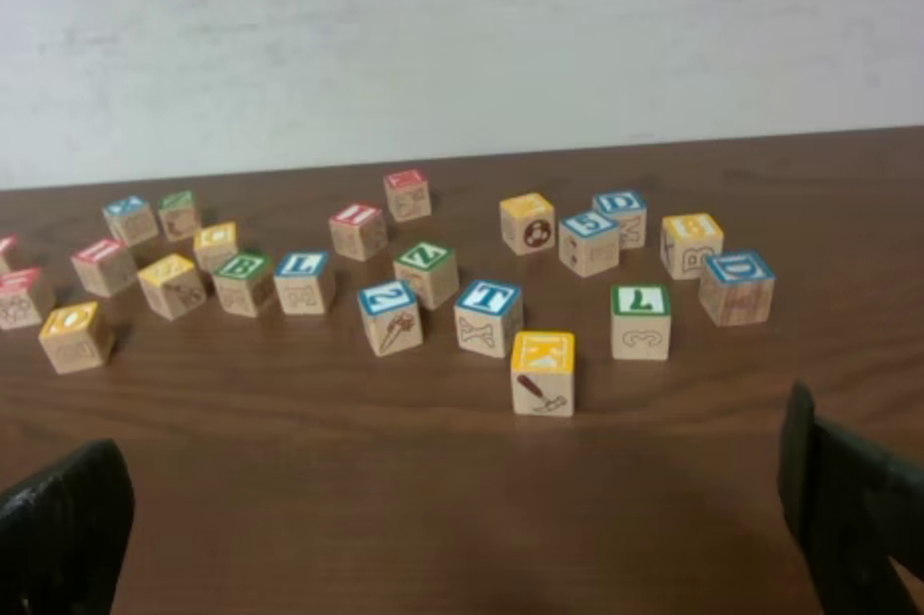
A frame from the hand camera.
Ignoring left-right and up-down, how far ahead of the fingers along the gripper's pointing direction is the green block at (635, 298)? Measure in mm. 237 millimeters.
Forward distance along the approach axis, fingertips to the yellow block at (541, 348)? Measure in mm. 203 millimeters.
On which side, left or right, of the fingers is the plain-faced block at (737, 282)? Right.
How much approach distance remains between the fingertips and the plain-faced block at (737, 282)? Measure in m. 0.244 meters.
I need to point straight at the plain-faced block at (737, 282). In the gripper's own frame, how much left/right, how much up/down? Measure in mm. Right: 161 millimeters / down: 90 millimeters.
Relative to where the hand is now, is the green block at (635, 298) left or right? Right.
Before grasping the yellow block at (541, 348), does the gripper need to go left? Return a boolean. False
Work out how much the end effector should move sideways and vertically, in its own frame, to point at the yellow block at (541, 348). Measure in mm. Right: 49 millimeters / down: 107 millimeters.
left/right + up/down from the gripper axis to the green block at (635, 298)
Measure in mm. Right: 104 millimeters / down: 97 millimeters.
